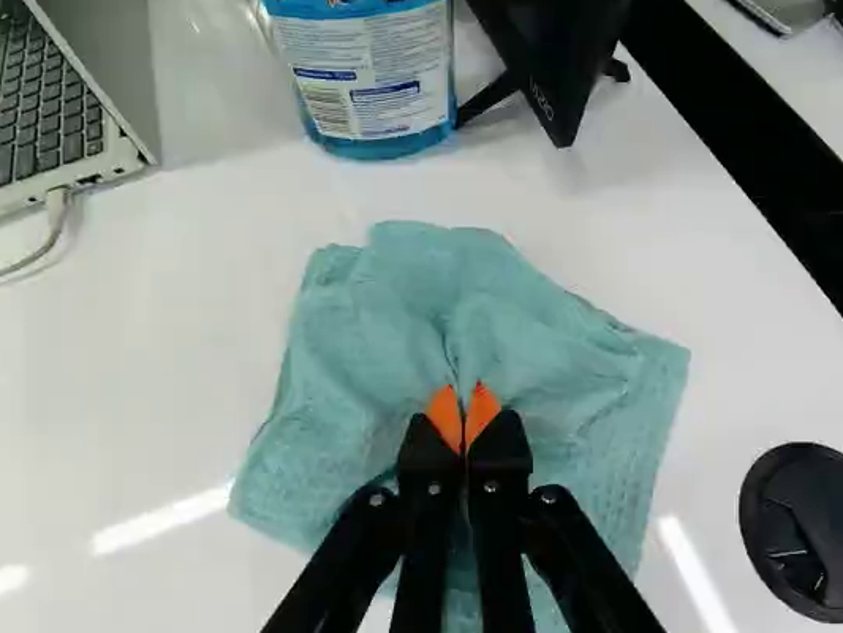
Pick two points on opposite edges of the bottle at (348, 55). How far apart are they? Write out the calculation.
Actual span: about 9.7 cm
Opposite edges: (283, 59), (451, 49)
Apparent span = sqrt((451 - 283)^2 + (59 - 49)^2) = 168 px
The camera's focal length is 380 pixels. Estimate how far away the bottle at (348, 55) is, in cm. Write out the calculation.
Distance = focal length * actual span / apparent span = 380 * 9.7 / 168 = 21.9 cm
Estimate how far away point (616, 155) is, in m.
0.284
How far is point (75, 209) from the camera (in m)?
0.265
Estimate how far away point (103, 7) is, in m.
0.250
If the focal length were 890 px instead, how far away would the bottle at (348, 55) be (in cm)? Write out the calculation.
Distance = focal length * actual span / apparent span = 890 * 9.7 / 168 = 51.4 cm
